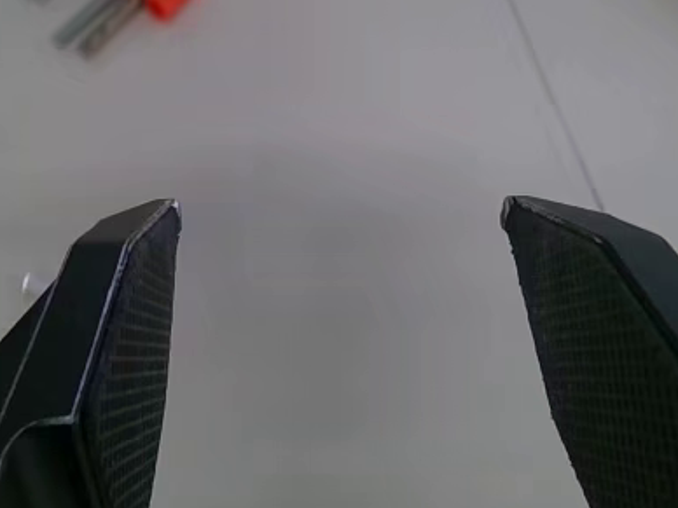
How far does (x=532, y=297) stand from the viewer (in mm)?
101

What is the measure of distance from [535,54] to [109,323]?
30.2cm

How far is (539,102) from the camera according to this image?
0.316 meters

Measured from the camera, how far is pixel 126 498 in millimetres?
70

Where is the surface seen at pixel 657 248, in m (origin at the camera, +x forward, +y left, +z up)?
(0.079, -0.034, 0.001)

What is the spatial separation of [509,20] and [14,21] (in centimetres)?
22.2

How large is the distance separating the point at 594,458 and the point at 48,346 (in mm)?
60

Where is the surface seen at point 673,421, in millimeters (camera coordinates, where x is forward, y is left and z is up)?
(68, -30, -15)

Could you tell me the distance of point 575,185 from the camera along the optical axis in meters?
0.301

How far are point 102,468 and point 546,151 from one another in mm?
272

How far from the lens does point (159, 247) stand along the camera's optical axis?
0.085 metres

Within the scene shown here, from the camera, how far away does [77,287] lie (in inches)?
2.71

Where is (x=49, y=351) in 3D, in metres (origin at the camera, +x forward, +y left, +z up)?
(0.063, 0.027, -0.009)

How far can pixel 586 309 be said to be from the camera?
83 mm

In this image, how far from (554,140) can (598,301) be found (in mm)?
246

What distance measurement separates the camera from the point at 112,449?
0.065 m

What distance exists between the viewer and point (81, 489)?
62mm
